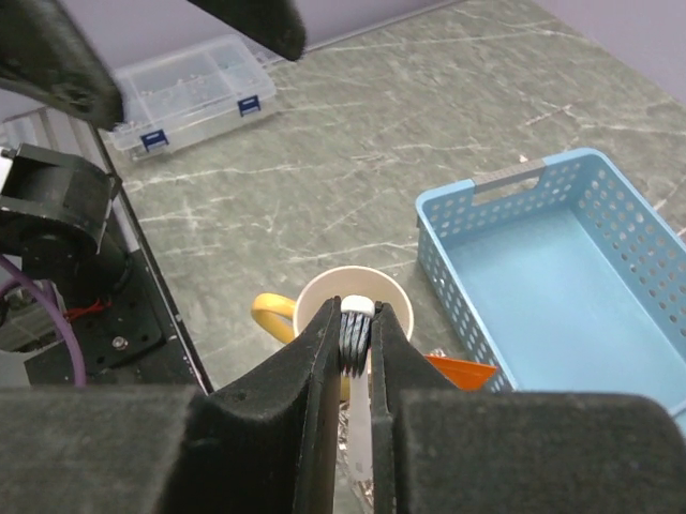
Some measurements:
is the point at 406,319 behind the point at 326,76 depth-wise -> No
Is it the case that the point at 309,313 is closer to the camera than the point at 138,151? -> Yes
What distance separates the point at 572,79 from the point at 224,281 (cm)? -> 55.5 centimeters
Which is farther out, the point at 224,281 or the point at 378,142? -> The point at 378,142
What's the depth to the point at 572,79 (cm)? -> 64.3 centimeters
